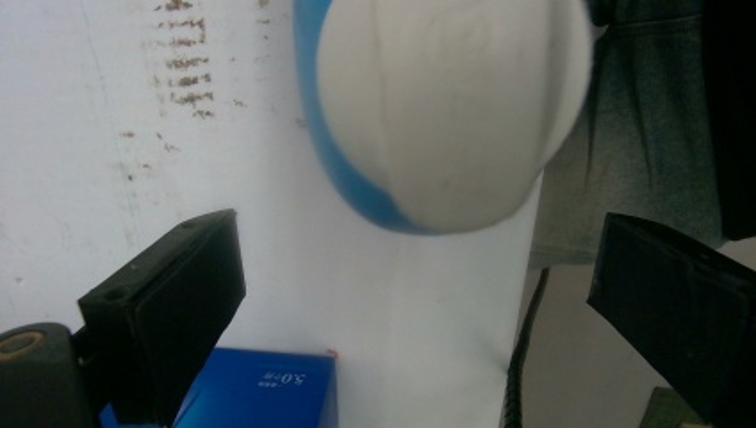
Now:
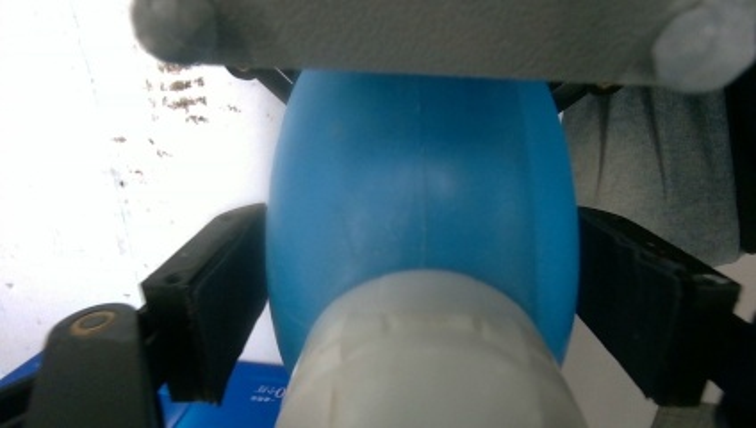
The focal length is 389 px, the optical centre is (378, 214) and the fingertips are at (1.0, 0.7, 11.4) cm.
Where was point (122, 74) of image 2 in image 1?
[129, 71]
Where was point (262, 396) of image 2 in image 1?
[269, 382]
